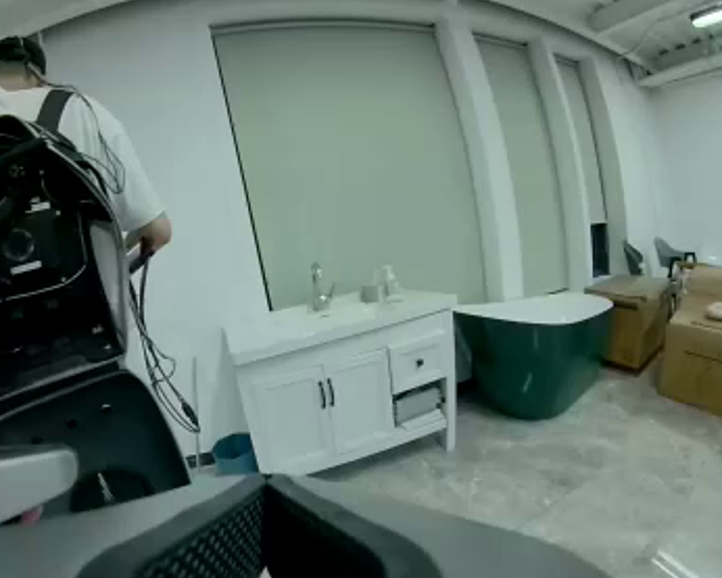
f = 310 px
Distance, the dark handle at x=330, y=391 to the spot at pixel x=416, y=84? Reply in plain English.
About 2.08 m.
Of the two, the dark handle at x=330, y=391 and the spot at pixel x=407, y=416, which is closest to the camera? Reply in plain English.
The dark handle at x=330, y=391 is nearer the lens.
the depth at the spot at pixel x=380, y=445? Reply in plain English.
1.39 m, roughly.
